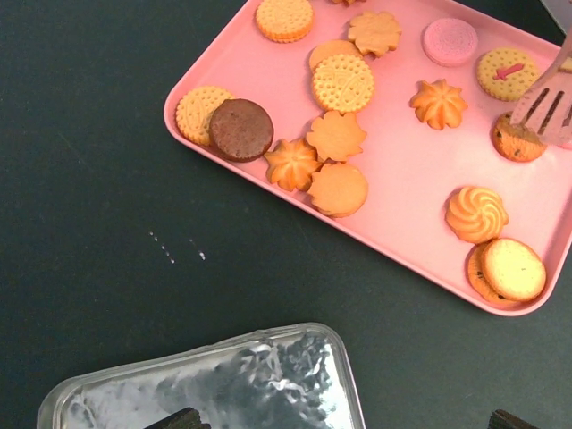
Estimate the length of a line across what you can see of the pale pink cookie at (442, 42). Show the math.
Actual span: about 4.5 cm
Edge pixels: (422, 42), (476, 42)
Span in the image = 476 - 422 = 54 px
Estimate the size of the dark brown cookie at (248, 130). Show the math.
Actual span: about 4.3 cm
Edge pixels: (208, 130), (273, 130)
Span in the image = 273 - 208 = 65 px
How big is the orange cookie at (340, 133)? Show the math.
Actual span: about 3.7 cm
Edge pixels: (315, 148), (358, 124)
Span in the image = sqrt((358 - 315)^2 + (148 - 124)^2) = 49 px
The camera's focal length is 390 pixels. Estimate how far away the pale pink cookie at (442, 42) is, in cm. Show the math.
Distance = focal length * actual span / span in the image = 390 * 4.5 / 54 = 32.5 cm
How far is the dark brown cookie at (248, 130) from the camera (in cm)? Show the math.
Distance = focal length * actual span / span in the image = 390 * 4.3 / 65 = 25.8 cm
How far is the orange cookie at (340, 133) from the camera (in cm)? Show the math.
Distance = focal length * actual span / span in the image = 390 * 3.7 / 49 = 29.4 cm
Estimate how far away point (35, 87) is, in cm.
31.2
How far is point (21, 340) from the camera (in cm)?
25.1
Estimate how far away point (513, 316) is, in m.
0.26
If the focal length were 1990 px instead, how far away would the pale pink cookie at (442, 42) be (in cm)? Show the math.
Distance = focal length * actual span / span in the image = 1990 * 4.5 / 54 = 165.8 cm
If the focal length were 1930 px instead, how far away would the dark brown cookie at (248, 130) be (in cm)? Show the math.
Distance = focal length * actual span / span in the image = 1930 * 4.3 / 65 = 127.7 cm
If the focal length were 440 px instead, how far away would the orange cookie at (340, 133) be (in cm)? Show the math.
Distance = focal length * actual span / span in the image = 440 * 3.7 / 49 = 33.2 cm
